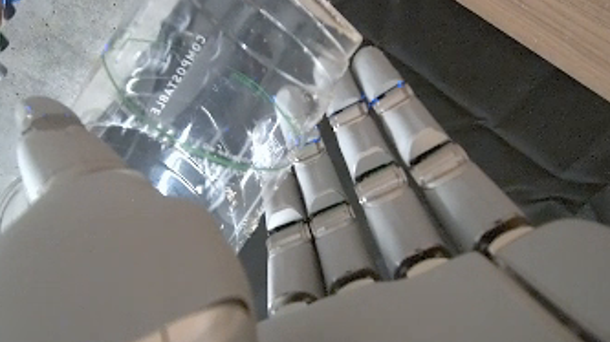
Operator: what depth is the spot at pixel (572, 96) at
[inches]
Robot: 16.0 in
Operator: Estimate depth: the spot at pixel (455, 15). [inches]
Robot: 19.7 in
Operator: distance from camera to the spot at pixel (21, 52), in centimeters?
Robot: 81.8 cm
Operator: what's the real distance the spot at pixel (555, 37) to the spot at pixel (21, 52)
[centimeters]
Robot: 92.7 cm
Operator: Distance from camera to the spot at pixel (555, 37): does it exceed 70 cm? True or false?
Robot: false
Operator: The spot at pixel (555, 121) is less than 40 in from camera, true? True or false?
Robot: true
